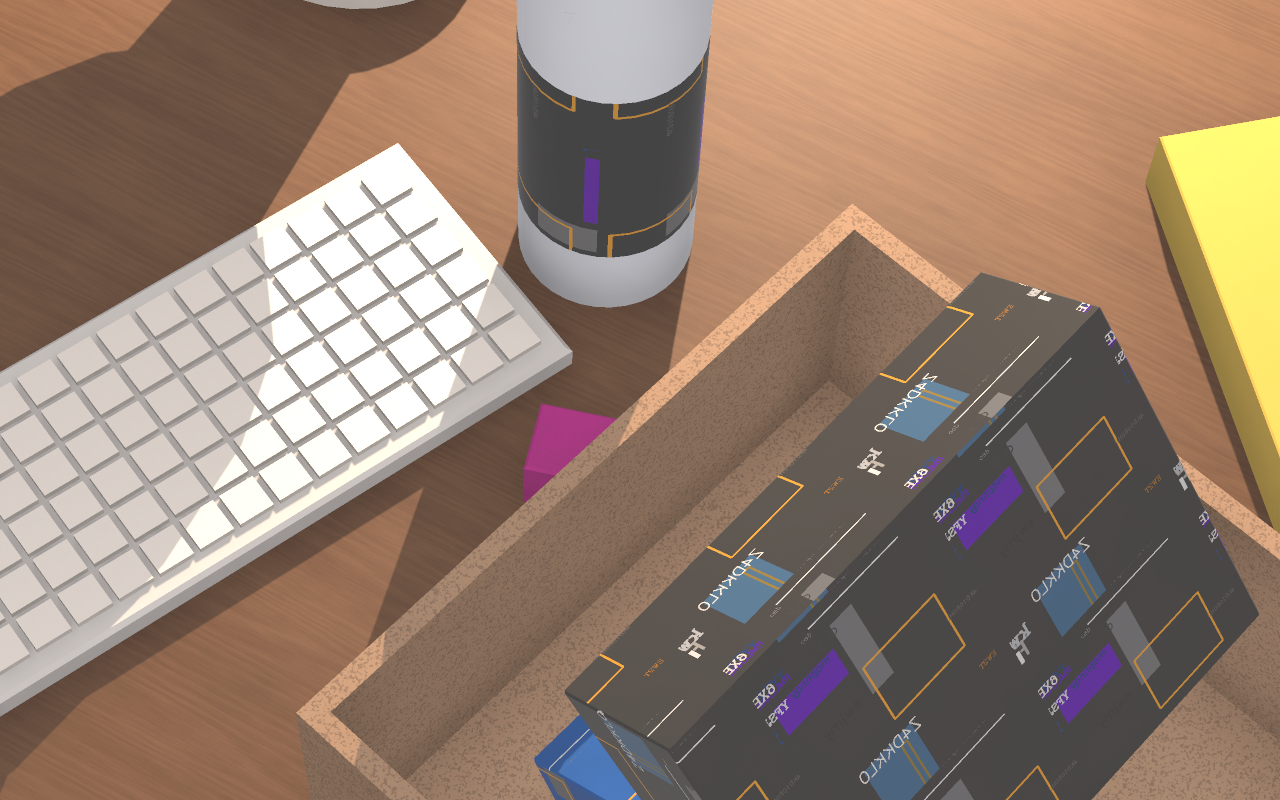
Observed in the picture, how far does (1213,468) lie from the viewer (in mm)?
1262

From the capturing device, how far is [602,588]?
1216mm

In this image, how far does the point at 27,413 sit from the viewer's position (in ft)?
4.067

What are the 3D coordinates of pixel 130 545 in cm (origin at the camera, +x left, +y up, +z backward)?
(20.5, -5.9, -121.3)

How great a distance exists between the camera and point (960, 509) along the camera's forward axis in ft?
3.269

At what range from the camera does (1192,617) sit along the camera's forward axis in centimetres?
107.3

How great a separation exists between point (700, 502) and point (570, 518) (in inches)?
4.85

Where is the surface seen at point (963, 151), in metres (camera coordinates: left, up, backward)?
(-0.144, 0.110, -1.338)

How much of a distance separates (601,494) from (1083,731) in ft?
0.678

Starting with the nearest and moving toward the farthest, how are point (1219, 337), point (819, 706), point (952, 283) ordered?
point (819, 706) → point (952, 283) → point (1219, 337)

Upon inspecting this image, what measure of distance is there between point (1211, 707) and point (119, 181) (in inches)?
20.38

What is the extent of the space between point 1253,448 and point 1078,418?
260 millimetres

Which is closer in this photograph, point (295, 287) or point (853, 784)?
point (853, 784)

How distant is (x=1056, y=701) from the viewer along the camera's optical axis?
1.043m

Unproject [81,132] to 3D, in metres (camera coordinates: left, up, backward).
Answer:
(0.246, 0.118, -1.328)

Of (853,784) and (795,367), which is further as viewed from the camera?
(795,367)

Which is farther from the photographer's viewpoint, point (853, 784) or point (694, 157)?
point (694, 157)

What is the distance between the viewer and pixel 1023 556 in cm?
101.8

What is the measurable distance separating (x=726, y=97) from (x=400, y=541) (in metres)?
0.263

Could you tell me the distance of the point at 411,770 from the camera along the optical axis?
1175 mm

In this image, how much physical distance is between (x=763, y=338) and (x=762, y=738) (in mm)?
242

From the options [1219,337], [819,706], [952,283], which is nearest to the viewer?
[819,706]

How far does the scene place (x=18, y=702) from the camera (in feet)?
3.896
